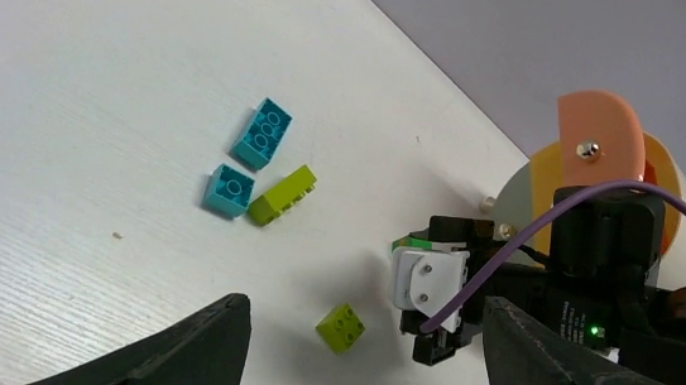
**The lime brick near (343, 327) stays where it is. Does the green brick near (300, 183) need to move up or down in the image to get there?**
Down.

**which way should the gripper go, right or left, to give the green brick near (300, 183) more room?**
Right.

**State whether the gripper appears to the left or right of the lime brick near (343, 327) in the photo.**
Right.

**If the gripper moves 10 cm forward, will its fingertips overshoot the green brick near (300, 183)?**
No.

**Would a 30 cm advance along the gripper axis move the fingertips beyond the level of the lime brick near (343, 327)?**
Yes.

